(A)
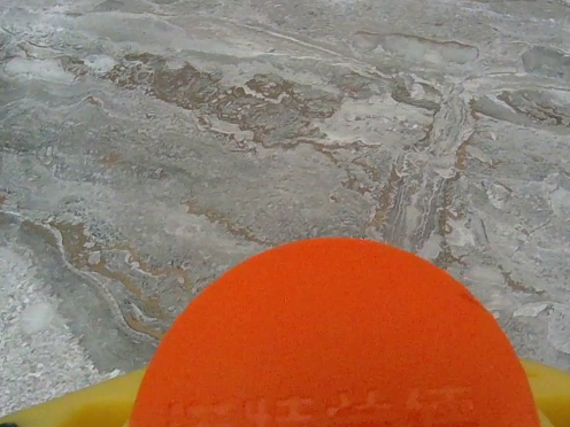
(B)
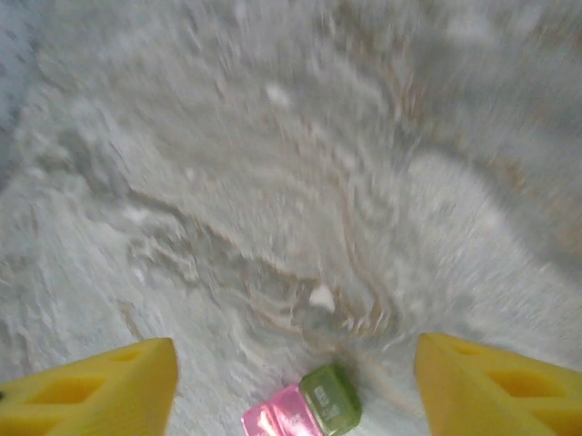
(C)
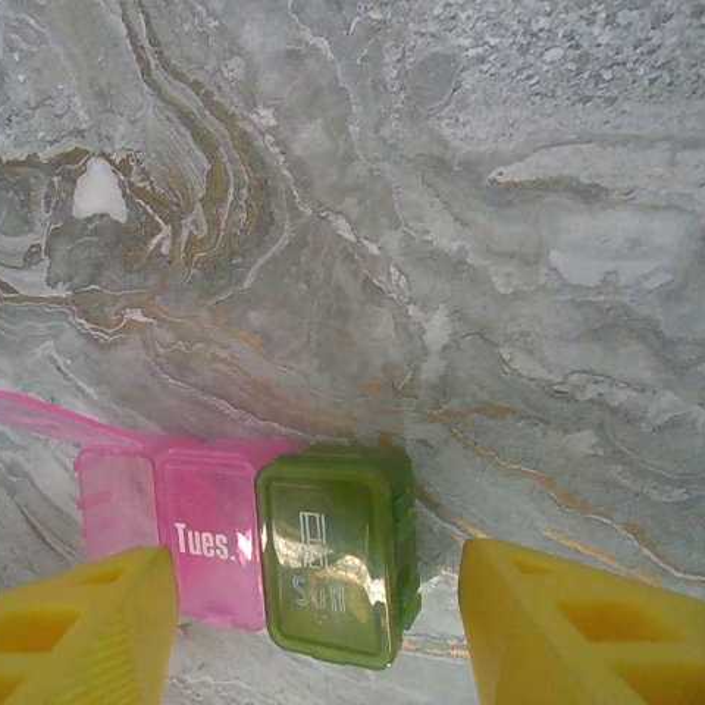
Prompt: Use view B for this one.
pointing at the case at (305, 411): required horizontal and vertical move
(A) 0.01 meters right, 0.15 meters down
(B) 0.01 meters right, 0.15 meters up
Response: A

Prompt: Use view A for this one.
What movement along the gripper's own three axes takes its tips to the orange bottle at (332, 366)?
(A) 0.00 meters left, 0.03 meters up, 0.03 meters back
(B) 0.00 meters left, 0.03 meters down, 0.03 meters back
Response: A

